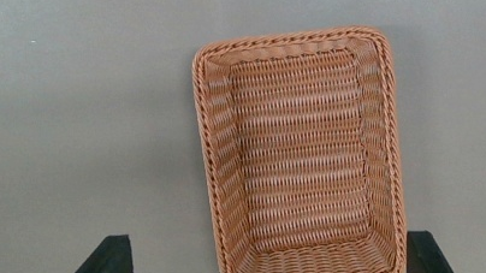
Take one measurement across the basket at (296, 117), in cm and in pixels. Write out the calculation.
Real span ≈ 24.1 cm
Edge pixels: (207, 173), (398, 152)
Span in pixels = √((398 − 207)² + (173 − 152)²) = 192 px
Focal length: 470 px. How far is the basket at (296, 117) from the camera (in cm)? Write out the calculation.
Distance = focal length × real span / span in pixels = 470 × 24.1 / 192 = 59.0 cm
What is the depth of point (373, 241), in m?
0.64
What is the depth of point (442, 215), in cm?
65.2
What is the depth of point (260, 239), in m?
0.66
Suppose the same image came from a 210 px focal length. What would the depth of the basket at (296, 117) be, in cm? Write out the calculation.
Distance = focal length × real span / span in pixels = 210 × 24.1 / 192 = 26.4 cm
